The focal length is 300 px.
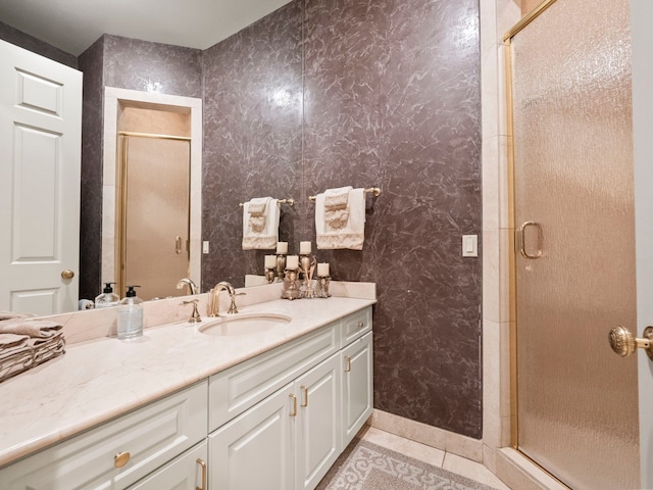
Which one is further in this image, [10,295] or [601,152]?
[601,152]

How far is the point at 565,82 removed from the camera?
49.5 inches

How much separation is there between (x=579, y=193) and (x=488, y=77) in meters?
0.75

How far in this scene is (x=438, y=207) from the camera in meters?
1.66

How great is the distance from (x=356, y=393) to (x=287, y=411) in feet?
2.14

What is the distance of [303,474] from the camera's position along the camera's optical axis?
115 cm

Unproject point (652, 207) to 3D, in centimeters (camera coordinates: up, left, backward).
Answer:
(7, -58, -53)

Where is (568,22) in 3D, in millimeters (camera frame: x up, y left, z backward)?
(918, -1002, -1244)

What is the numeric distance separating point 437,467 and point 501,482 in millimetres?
284

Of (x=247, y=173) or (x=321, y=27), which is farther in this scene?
(x=321, y=27)

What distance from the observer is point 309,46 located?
2127 mm

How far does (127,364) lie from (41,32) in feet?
3.28

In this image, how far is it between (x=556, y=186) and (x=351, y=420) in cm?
146

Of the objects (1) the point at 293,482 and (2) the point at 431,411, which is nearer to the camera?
(1) the point at 293,482

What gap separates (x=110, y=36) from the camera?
105 cm

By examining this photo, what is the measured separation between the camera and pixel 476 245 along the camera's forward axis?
61.3 inches

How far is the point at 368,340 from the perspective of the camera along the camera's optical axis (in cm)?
179

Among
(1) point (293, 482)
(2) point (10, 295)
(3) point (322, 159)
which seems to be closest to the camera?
(2) point (10, 295)

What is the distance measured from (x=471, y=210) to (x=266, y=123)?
4.27ft

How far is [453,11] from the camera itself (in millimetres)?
1640

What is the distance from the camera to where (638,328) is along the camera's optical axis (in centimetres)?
56

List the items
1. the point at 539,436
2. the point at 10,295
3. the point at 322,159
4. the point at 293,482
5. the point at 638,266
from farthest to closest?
1. the point at 322,159
2. the point at 539,436
3. the point at 293,482
4. the point at 10,295
5. the point at 638,266

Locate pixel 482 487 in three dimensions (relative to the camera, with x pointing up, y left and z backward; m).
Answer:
(-1.11, -0.71, -1.38)
